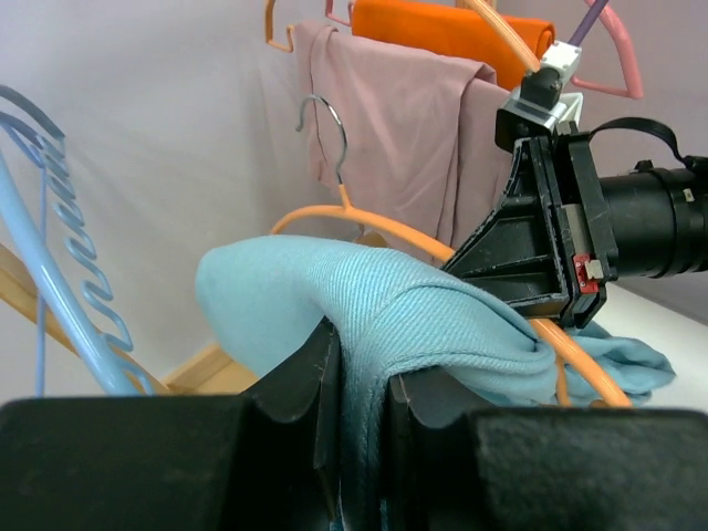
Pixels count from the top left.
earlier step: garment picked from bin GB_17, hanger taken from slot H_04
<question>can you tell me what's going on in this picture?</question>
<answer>a wrist camera view shows a dark gripper holding light blue ribbed fabric by an orange hanger, with another black robot gripper on the right and more clothes or cloths hanging behind.</answer>
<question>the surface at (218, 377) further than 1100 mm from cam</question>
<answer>no</answer>
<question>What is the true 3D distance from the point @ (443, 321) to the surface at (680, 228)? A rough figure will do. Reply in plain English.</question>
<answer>In the real scene, the point @ (443, 321) and the surface at (680, 228) are separated by 179 mm, point to point.</answer>
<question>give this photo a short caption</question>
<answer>robot grippers handling a light blue garment and an orange hanger.</answer>
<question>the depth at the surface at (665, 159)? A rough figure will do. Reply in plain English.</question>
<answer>From the lens, the surface at (665, 159) is about 554 mm away.</answer>
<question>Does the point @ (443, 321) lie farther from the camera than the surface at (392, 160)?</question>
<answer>no</answer>
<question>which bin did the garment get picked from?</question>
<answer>bin GB_17</answer>
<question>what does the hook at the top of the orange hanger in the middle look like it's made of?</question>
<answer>it looks like shiny metal.</answer>
